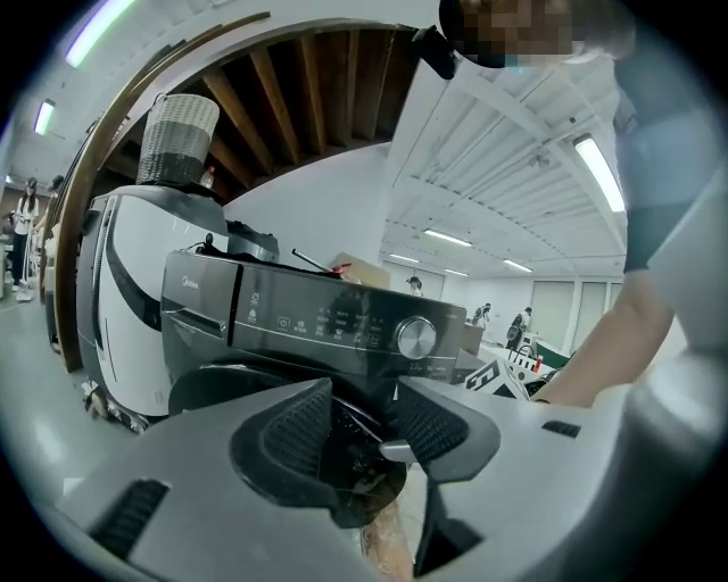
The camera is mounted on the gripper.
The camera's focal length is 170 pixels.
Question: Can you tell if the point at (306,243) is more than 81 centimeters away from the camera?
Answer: yes

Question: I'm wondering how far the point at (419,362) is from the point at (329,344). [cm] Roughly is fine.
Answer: 15 centimeters

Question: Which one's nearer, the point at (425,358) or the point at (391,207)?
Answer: the point at (425,358)

